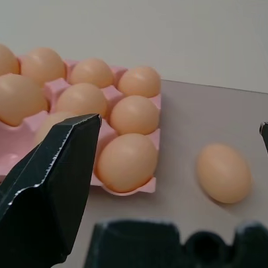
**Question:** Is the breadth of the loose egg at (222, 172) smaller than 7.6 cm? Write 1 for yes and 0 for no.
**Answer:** 1

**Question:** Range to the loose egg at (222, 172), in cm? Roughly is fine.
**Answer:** Maybe 19 cm.

